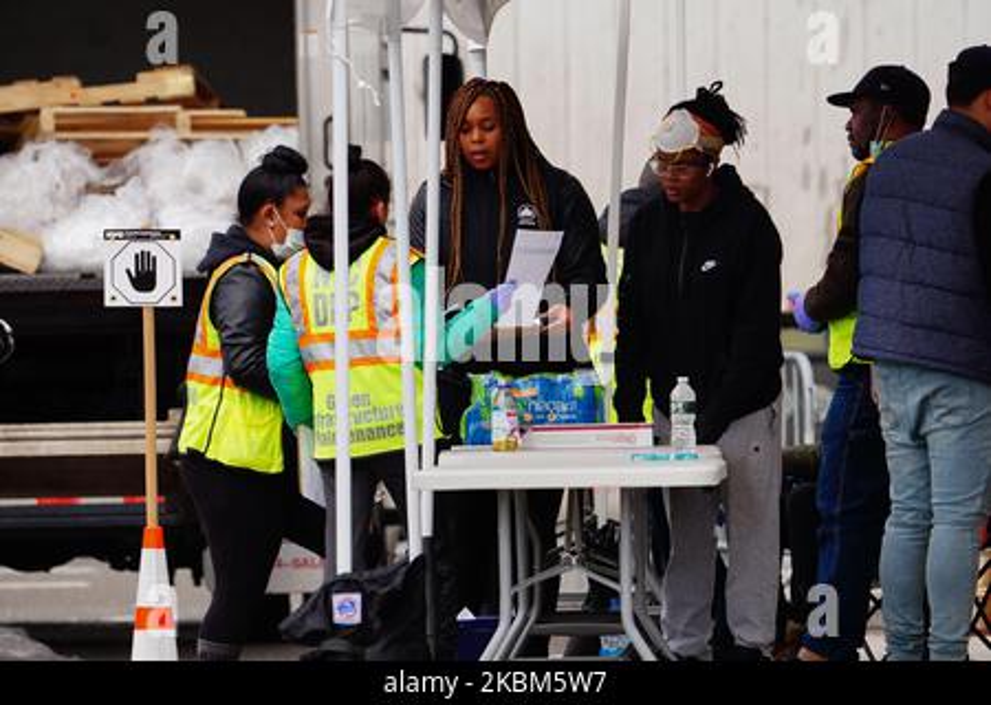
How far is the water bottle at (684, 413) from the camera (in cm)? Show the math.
Opposite edges: (682, 376), (683, 458)
True span ~ 23.9 cm
Apparent span = sqrt((683 - 682)**2 + (458 - 376)**2) = 82 px
Focal length ~ 5070 px
Depth = focal length * true span / apparent span = 5070 * 23.9 / 82 = 1477.7 cm
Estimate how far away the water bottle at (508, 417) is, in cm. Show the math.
Opposite edges: (504, 383), (506, 451)
True span ~ 19.8 cm
Apparent span = sqrt((506 - 504)**2 + (451 - 383)**2) = 68 px
Depth = focal length * true span / apparent span = 5070 * 19.8 / 68 = 1476.3 cm
